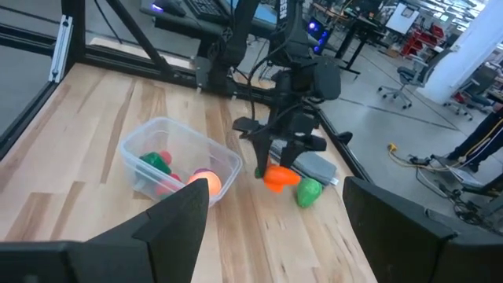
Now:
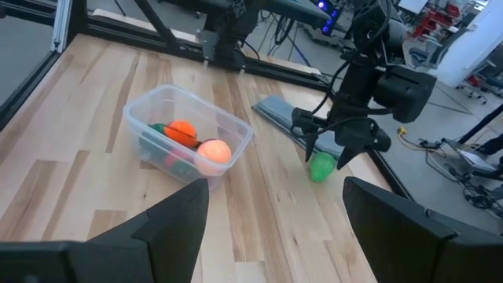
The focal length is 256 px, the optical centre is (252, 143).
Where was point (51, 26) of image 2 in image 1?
[50, 56]
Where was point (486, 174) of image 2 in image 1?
[474, 190]
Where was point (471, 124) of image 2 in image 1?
[458, 140]
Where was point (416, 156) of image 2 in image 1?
[407, 173]
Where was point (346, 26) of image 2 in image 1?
[337, 45]
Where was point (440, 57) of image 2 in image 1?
[427, 76]
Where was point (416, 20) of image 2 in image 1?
[404, 39]
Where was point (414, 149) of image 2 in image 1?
[405, 166]
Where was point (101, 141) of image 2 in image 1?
[96, 172]
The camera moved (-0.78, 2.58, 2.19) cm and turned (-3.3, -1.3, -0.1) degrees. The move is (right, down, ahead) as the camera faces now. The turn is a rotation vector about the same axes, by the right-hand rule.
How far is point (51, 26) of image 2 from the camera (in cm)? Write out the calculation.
Same point in image 1: (50, 56)
Lens distortion: small
Corrected for the turn = (50, 56) rotated by (3.3, 1.3, 0.1) degrees = (55, 41)
Shift in y = 41 − 26 = 15 px
Pixels from centre = 41 − 143 = -102 px
Depth = (focal length × move down − pixels from centre × move ahead) ÷ shift = (256 × 2.58 − (-102) × 2.19) ÷ 15 = (660.48 − (-223.38)) ÷ 15 = 883.86 ÷ 15 = 58.9 cm
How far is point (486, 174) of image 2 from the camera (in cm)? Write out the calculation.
Same point in image 1: (474, 190)
Lens distortion: small
Corrected for the turn = (474, 190) rotated by (3.3, 1.3, 0.1) degrees = (482, 176)
Shift in x = 482 − 486 = -4 px, too small to triangulate
Estimated depth ≈ 278.7 cm
